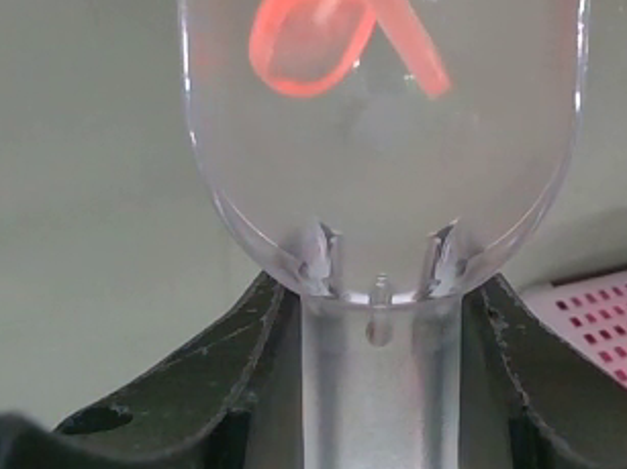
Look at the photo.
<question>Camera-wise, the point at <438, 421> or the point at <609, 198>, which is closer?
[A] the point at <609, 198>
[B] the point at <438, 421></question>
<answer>[B] the point at <438, 421></answer>
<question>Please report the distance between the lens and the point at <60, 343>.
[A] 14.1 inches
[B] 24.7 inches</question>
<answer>[A] 14.1 inches</answer>
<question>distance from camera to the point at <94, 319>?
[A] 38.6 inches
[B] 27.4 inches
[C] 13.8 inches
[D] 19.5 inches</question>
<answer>[C] 13.8 inches</answer>
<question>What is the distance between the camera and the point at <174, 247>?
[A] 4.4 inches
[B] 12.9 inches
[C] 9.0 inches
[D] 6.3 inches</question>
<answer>[B] 12.9 inches</answer>
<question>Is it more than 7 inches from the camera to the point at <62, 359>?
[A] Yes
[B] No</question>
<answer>[A] Yes</answer>
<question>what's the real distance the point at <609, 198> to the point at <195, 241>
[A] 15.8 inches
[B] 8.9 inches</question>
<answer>[B] 8.9 inches</answer>
